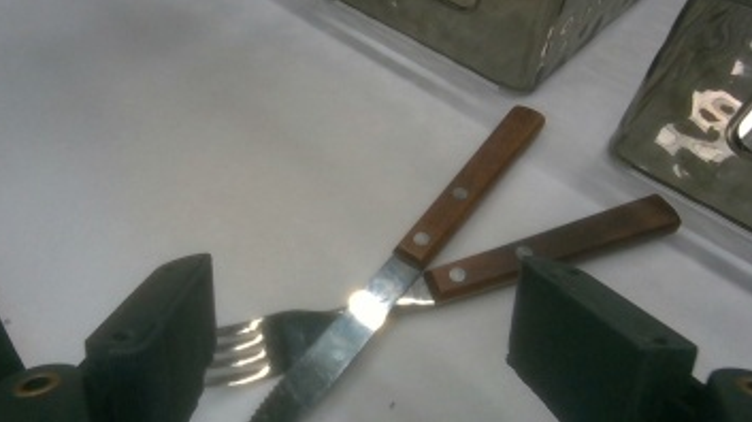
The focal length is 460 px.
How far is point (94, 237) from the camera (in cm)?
21.3
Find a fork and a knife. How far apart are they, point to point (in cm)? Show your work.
Fork: pixel (260, 344), depth ≈ 17.6 cm
Knife: pixel (301, 388), depth ≈ 16.1 cm
Gap across the image ≈ 2.0 cm
Depth gap = 17.6 − 16.1 = 1.5 cm
Total distance = √(gap across the image² + depth gap²) = √(2.0² + 1.5²) = 2.5 cm
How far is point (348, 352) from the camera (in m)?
0.165
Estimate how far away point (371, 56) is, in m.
0.253
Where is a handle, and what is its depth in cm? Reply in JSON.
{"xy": [435, 226], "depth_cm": 18.3}
